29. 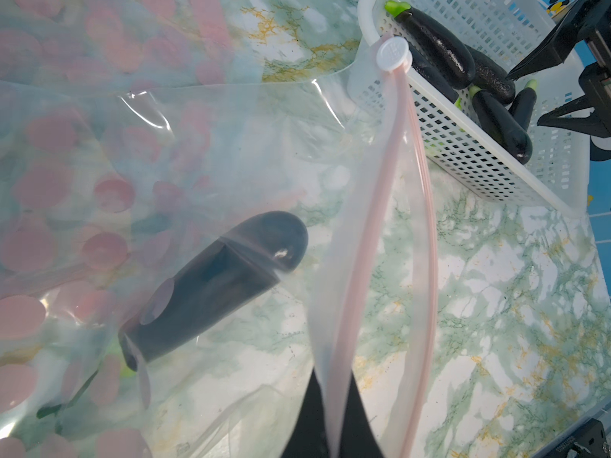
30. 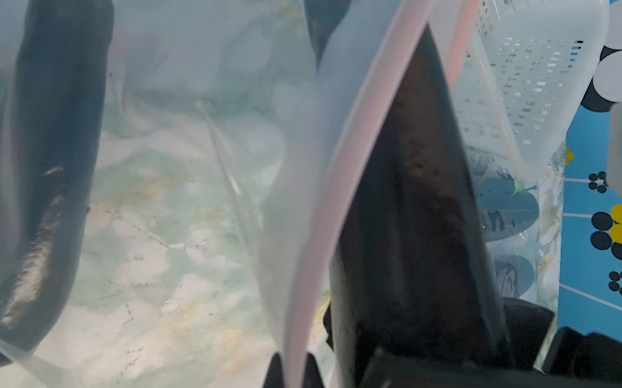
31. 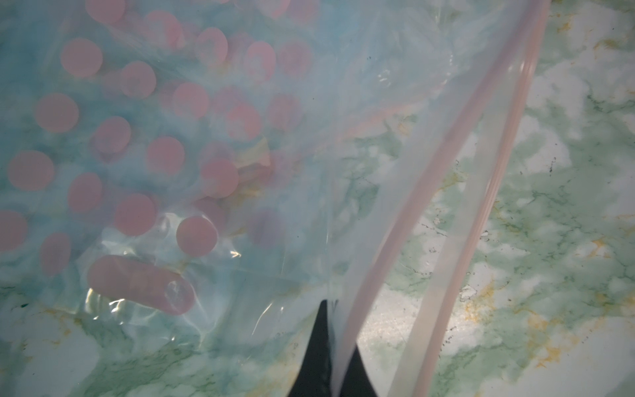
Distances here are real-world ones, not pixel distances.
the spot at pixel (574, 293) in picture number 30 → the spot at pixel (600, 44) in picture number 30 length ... 45.1 cm
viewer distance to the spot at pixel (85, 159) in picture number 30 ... 15.1 cm
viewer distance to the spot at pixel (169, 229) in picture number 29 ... 22.9 cm
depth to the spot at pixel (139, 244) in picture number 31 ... 15.7 cm
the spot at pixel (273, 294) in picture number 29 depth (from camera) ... 25.3 cm
